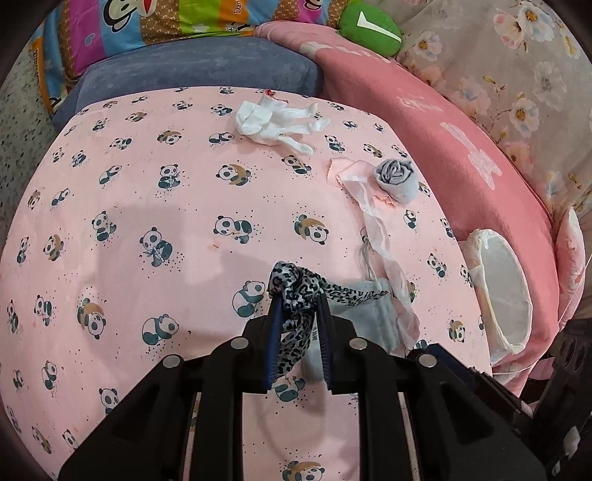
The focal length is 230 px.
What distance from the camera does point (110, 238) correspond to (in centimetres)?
15.7

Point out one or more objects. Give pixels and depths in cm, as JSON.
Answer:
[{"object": "leopard-print fabric strip", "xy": [296, 292], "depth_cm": 11.3}, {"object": "pink panda sheet", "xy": [147, 207], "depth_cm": 18.2}, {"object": "pink blanket", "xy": [444, 122], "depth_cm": 47.4}, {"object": "crumpled white glove", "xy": [278, 123], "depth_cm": 24.4}, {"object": "rolled grey sock", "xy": [398, 177], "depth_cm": 25.1}, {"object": "blue-grey cushion", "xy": [199, 66], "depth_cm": 37.6}]

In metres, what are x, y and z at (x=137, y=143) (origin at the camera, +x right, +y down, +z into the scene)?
(-0.210, -0.128, 0.216)

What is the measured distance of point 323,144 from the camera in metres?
0.30

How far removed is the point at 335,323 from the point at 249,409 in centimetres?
11.1

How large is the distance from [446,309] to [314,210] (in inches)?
7.75

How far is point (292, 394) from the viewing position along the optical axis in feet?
0.48

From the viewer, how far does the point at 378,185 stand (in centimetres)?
27.8

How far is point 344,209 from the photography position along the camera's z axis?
0.818 feet

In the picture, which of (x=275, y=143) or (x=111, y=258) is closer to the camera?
(x=111, y=258)

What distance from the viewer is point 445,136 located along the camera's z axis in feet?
1.33

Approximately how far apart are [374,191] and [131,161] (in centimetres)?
30.2

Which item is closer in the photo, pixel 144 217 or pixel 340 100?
pixel 144 217

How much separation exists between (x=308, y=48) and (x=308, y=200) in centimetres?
66.1

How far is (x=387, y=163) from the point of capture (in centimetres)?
26.0

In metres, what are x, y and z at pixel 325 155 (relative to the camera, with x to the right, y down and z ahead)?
(0.031, -0.115, 0.287)

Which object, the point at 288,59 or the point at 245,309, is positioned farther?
the point at 288,59

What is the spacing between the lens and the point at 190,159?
0.22m
